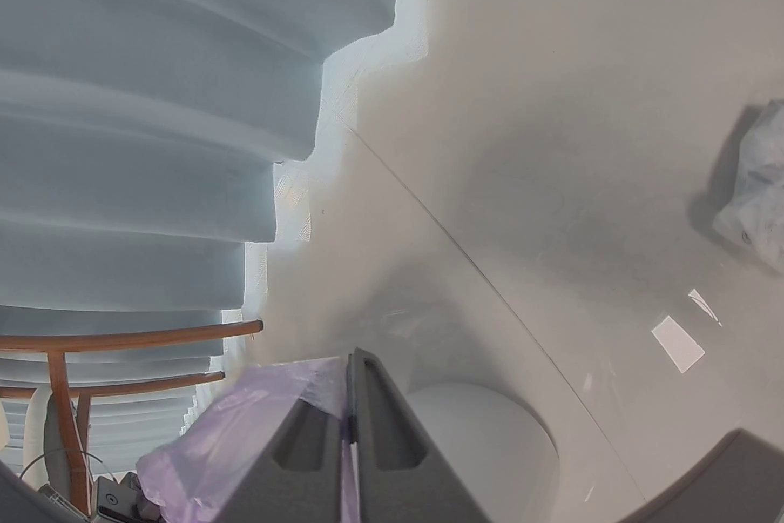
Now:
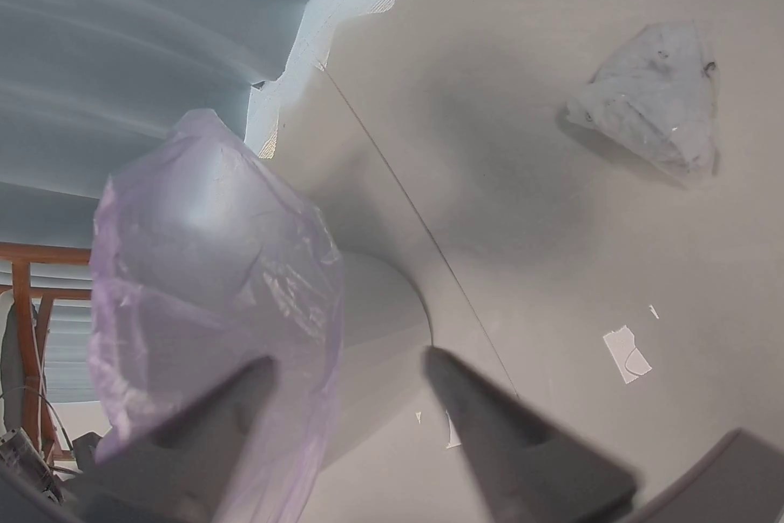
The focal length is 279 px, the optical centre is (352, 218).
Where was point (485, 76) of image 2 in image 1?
[602, 161]
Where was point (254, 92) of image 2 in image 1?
[277, 169]
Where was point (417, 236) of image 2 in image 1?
[535, 363]
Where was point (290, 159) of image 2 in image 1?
[340, 255]
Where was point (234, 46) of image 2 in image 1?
[251, 130]
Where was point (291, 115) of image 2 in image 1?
[331, 200]
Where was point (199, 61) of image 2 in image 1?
[209, 147]
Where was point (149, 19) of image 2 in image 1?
[140, 112]
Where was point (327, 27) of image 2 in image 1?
[357, 89]
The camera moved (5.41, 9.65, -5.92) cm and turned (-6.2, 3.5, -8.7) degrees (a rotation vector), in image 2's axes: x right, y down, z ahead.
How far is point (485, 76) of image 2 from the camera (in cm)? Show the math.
Same point in image 1: (602, 161)
Lens distortion: too large to triangulate
Depth by eye ≈ 22.1 cm
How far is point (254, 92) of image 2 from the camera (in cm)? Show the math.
Same point in image 1: (277, 169)
Lens distortion: too large to triangulate
Depth by eye ≈ 50.4 cm
